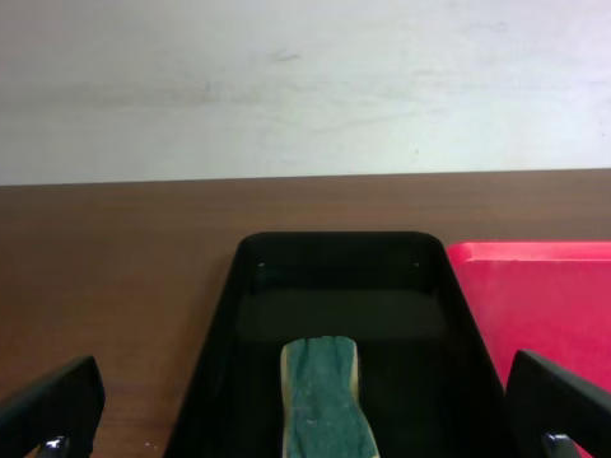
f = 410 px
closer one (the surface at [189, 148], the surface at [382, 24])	surface at [382, 24]
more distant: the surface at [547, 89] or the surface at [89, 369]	surface at [547, 89]
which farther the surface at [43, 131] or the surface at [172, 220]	surface at [43, 131]
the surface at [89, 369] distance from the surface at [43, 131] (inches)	25.3
